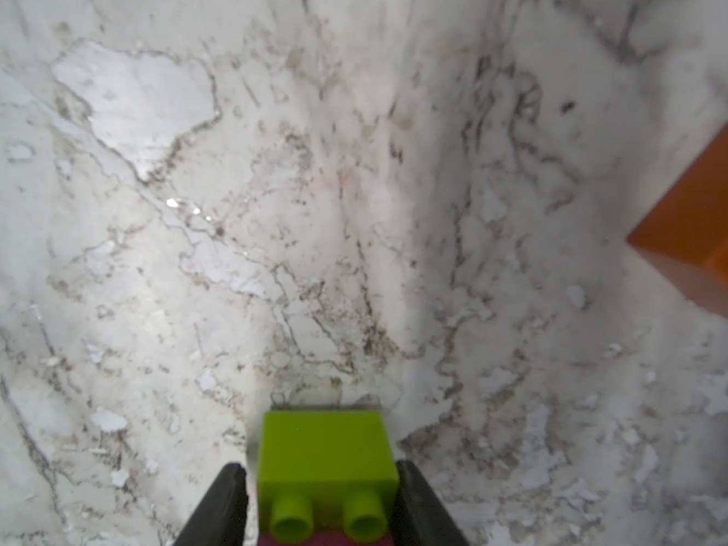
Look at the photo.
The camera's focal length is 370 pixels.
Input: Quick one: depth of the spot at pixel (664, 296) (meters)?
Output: 0.108
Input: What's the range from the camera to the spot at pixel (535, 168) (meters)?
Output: 0.090
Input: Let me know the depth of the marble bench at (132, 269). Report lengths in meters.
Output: 0.079
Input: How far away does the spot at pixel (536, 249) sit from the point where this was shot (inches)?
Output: 3.8
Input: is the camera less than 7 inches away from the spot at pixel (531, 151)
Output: Yes
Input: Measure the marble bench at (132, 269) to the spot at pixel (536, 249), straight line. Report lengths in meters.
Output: 0.097
